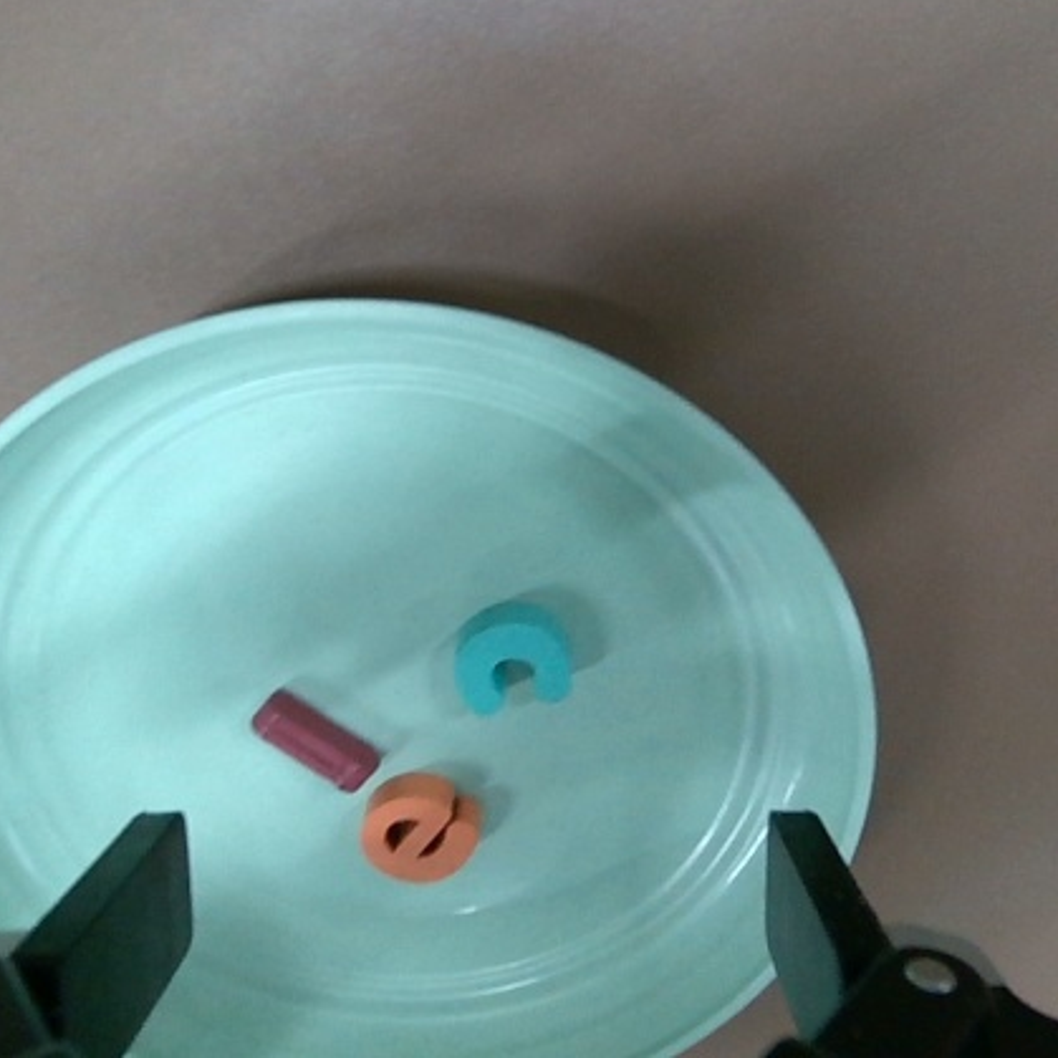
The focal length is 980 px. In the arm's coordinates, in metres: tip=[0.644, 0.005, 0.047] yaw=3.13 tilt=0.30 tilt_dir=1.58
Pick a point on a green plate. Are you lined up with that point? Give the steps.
Green plate: at (279, 496)
Where the gripper would land: (491, 689)
Gap right in the picture ≈ -0.040 m
Gap up in the picture ≈ 0.041 m
Picture right, in the arm's axes = (cos(yaw), sin(yaw)) = (cos(3.13), sin(3.13)) = (-1.000, 0.012)
Picture up, in the arm's axes = (-sin(yaw), cos(yaw)) = (-0.012, -1.000)
Move = gap right × picture right + gap up × picture up = -0.040 × (-1.000, 0.012) + 0.041 × (-0.012, -1.000) = (0.040, -0.041) m
Target = tip + move = (0.644, 0.005) + (0.040, -0.041) = (0.684, -0.036) m
Distance to move = √(0.040² + (-0.041)²) = 0.057 m
Lined up (within 0.02 m)? 0.057 ≥ 0.02, so no
